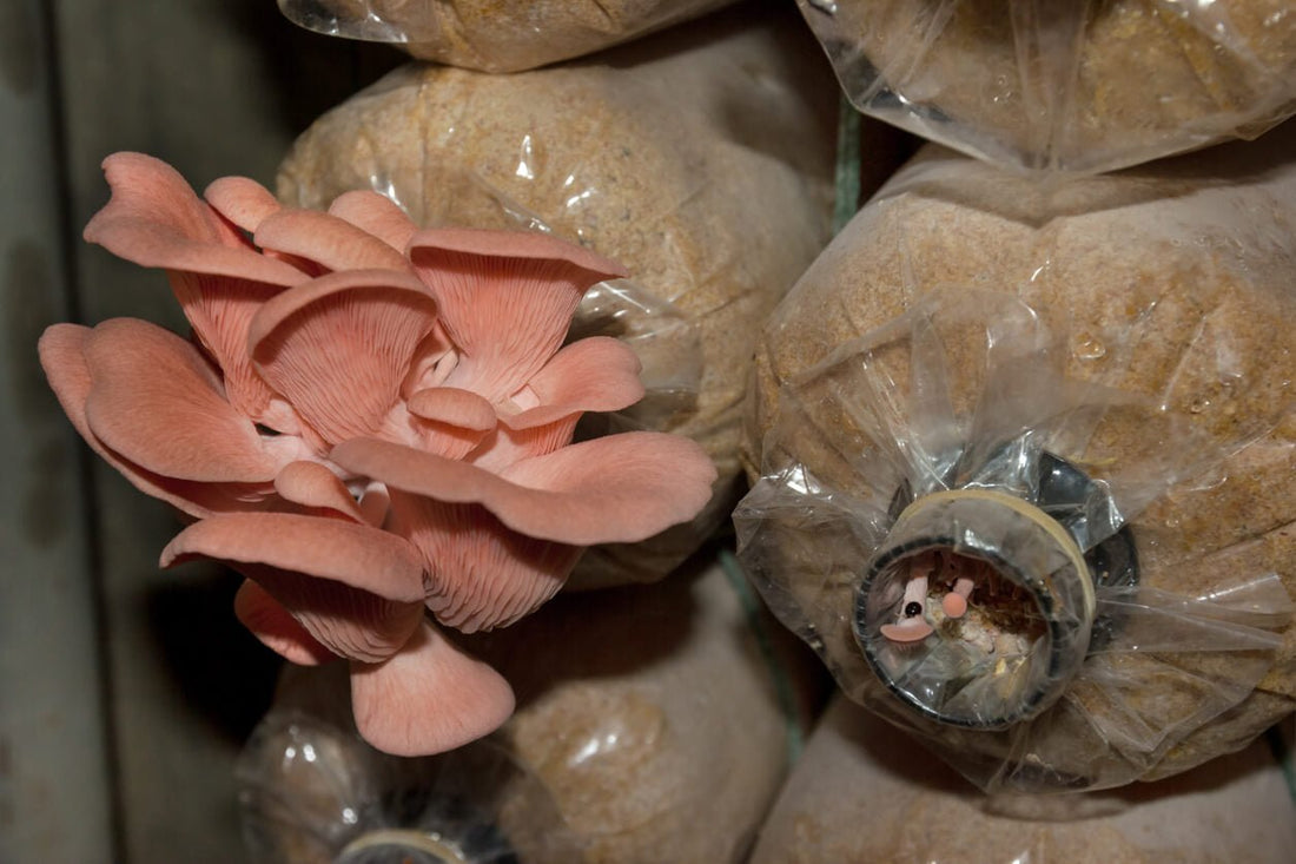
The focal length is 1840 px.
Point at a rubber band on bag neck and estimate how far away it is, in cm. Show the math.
Position in the image: (976, 607)
Edges: (973, 488), (979, 726)
Span in the image = sqrt((979 - 973)^2 + (726 - 488)^2) = 238 px
Physical span: about 4.1 cm
Depth = focal length * physical span / span in the image = 1840 * 4.1 / 238 = 31.7 cm
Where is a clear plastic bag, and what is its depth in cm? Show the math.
Position in the image: (629, 196)
Edges: (396, 72), (780, 294)
Span in the image = sqrt((780 - 396)^2 + (294 - 72)^2) = 444 px
Physical span: about 8.9 cm
Depth = focal length * physical span / span in the image = 1840 * 8.9 / 444 = 36.9 cm
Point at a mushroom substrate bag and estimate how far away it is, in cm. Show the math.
Position in the image: (566, 747)
Edges: (246, 810), (818, 685)
Span in the image = sqrt((818 - 246)^2 + (810 - 685)^2) = 585 px
Physical span: about 13.0 cm
Depth = focal length * physical span / span in the image = 1840 * 13.0 / 585 = 40.9 cm
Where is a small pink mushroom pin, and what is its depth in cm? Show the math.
Position in the image: (911, 613)
Edges: (903, 644), (923, 568)
Span in the image = sqrt((923 - 903)^2 + (644 - 568)^2) = 79 px
Physical span: about 1.3 cm
Depth = focal length * physical span / span in the image = 1840 * 1.3 / 79 = 30.3 cm
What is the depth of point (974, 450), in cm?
32.4
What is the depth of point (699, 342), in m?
0.36
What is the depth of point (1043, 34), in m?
0.31
